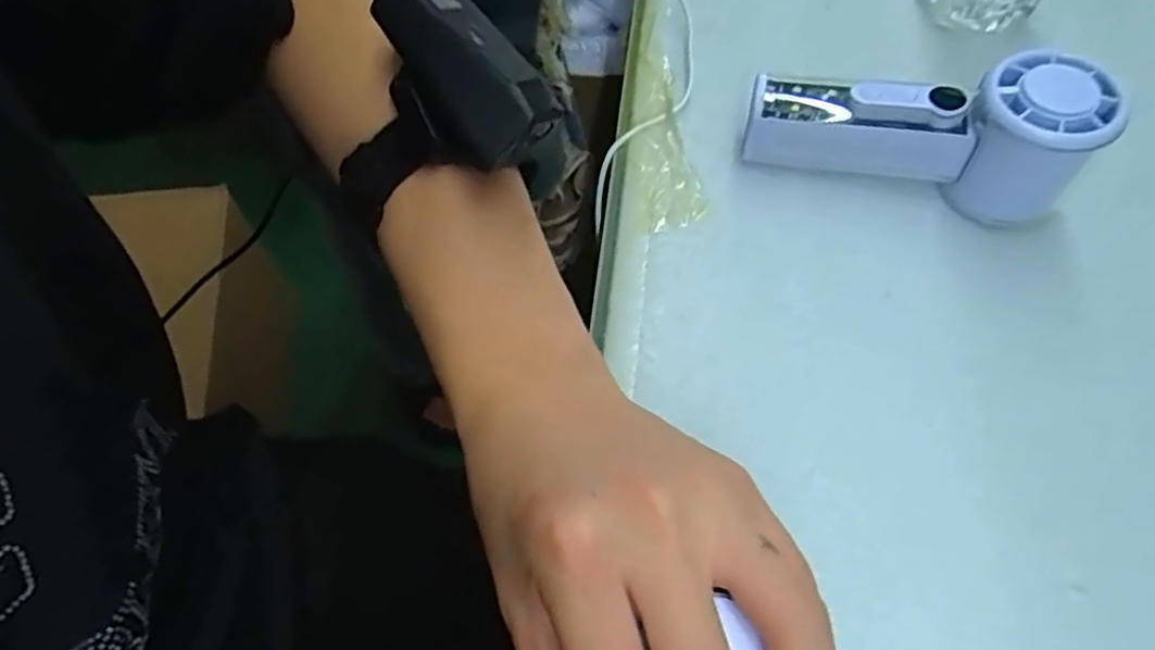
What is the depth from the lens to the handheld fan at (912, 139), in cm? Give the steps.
Opposite edges: (742, 161), (1125, 126)
Physical span parallel to the image plane ≈ 18.0 cm
Span in pixels = √((1125 - 742)² + (161 - 126)²) = 385 px
Focal length ≈ 700 px
Distance from the camera = focal length × physical span / span in pixels = 700 × 18.0 / 385 = 32.7 cm
